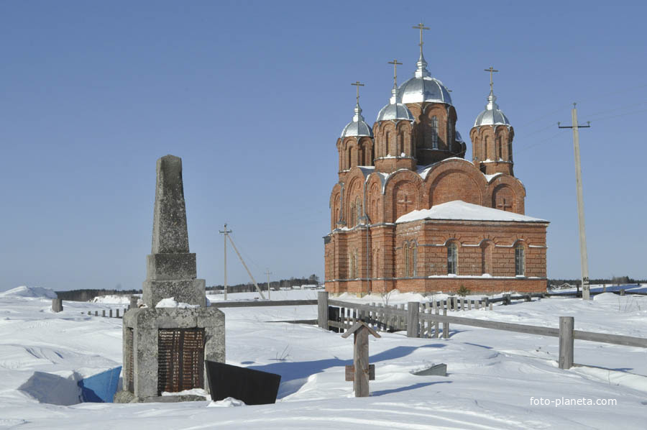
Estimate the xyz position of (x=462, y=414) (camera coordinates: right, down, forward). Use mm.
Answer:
(1100, 1578, 5855)

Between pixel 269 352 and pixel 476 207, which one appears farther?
pixel 476 207

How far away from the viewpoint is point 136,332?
8.90 meters

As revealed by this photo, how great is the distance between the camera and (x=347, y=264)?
43.5m

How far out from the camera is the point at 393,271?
128 ft

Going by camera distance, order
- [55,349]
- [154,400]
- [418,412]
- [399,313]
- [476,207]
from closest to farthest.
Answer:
[418,412] < [154,400] < [55,349] < [399,313] < [476,207]

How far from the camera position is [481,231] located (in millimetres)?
36375

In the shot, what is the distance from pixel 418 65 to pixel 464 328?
3011 cm

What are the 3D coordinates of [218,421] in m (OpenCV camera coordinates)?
(-0.85, 1.68, 6.04)

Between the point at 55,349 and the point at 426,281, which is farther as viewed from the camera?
the point at 426,281

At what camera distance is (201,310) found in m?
9.20

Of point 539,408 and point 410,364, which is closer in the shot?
point 539,408

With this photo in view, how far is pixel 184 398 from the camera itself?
8.81 m

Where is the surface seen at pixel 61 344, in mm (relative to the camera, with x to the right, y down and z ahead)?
(-4747, 2351, 13414)

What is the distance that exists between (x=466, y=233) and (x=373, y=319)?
1932 cm

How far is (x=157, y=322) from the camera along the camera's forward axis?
896 centimetres

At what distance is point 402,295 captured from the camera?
36.6 m

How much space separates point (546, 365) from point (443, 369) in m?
2.75

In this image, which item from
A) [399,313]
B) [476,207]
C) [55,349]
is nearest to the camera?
[55,349]

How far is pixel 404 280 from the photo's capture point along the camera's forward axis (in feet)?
124

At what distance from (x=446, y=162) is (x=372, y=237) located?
18.9 ft

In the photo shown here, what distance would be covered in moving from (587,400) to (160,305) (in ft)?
16.4

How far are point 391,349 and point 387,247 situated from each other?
27.1 meters
